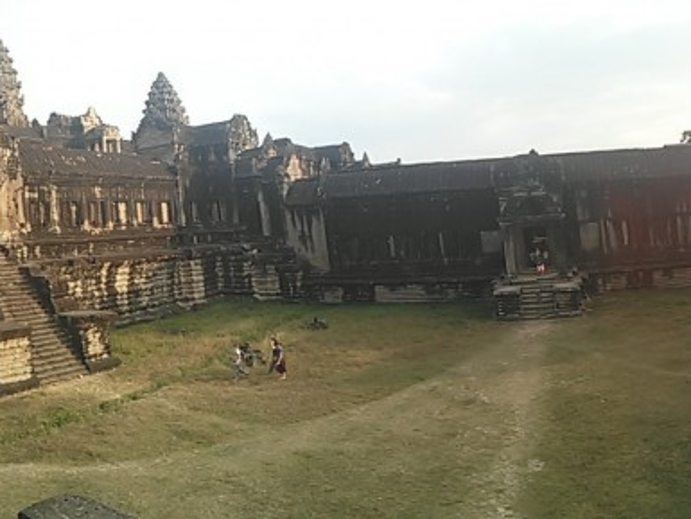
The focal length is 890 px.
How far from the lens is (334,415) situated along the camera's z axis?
18.6 metres

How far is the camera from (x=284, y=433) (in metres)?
17.3

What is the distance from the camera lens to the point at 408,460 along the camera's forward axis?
15418 mm

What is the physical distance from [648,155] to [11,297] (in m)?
24.2

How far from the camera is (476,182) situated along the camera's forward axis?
35496 mm

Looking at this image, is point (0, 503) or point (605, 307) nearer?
point (0, 503)

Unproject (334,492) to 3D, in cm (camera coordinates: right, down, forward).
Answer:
(-18, 363, 1389)

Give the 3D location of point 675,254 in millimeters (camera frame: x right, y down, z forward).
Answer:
(12450, -207, 33998)

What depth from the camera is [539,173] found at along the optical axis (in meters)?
33.1

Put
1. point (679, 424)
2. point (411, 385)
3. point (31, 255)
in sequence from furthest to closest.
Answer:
point (31, 255) → point (411, 385) → point (679, 424)

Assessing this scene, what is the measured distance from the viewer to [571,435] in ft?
53.2

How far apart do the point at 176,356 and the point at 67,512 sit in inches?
707

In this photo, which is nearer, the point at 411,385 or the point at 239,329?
the point at 411,385

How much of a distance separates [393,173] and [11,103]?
36391 millimetres

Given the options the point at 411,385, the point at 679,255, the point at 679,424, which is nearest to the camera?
the point at 679,424

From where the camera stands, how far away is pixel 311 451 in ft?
52.3

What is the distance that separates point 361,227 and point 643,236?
1083 centimetres

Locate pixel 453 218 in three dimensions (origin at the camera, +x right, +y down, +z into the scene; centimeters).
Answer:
(419, -162, 3504)

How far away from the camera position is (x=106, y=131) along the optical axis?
58171 mm

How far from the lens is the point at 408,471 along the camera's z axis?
48.8ft

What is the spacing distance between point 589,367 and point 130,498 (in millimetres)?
12144

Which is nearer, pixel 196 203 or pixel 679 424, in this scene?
pixel 679 424

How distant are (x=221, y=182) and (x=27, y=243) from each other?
14.6 metres
